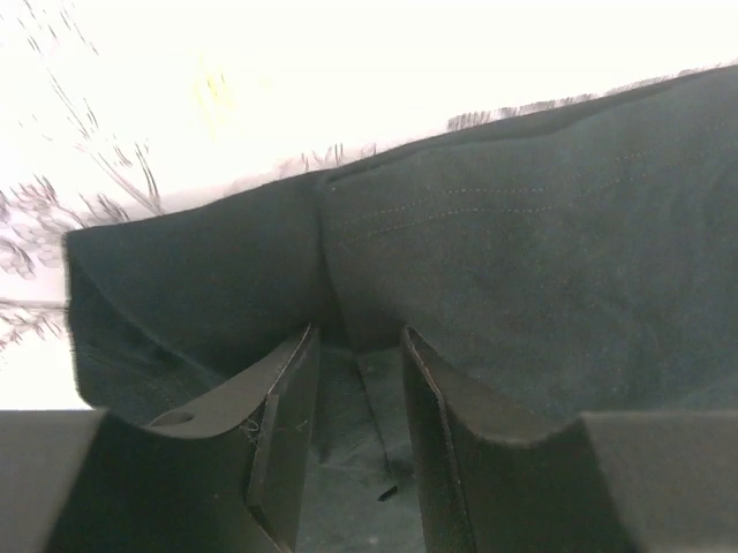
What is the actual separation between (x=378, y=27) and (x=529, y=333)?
0.110 metres

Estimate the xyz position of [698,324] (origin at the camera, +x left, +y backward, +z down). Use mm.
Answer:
(-130, -171, 17)

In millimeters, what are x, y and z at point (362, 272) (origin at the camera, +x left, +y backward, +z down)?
(-1, -137, -3)

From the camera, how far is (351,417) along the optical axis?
16.3 centimetres

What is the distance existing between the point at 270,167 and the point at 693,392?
188mm

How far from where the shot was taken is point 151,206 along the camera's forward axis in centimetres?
12.7

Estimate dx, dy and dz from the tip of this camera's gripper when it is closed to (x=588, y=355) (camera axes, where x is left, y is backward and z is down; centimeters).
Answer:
(-8.8, -2.0, 1.0)

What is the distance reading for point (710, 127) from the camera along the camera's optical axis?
141mm

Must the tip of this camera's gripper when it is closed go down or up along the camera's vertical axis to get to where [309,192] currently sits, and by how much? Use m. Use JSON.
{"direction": "up", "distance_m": 0.043}

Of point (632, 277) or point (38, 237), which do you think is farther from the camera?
point (632, 277)

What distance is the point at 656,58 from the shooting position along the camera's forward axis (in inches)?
5.24

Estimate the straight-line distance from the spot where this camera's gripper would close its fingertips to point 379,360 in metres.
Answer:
0.013

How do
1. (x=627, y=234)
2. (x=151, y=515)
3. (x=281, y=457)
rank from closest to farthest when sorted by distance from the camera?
(x=151, y=515) < (x=281, y=457) < (x=627, y=234)

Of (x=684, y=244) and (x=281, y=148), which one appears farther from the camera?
(x=684, y=244)

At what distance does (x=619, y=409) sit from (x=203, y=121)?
0.609 feet

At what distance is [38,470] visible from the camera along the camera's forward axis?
0.031m

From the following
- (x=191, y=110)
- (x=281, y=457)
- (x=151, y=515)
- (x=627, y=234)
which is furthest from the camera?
(x=627, y=234)

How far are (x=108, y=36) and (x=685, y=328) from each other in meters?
0.210

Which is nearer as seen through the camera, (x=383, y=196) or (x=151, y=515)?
(x=151, y=515)

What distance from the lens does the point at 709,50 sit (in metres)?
0.135

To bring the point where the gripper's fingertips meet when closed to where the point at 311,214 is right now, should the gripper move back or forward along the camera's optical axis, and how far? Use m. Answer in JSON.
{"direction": "back", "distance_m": 0.020}

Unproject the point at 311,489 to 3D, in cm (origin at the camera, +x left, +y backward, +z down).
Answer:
(1.9, -17.7, 8.2)

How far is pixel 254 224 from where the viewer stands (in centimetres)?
12.8

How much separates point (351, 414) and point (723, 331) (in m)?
0.148

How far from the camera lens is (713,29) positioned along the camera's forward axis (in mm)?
132

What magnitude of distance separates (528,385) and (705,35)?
124mm

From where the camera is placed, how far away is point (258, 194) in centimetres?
12.7
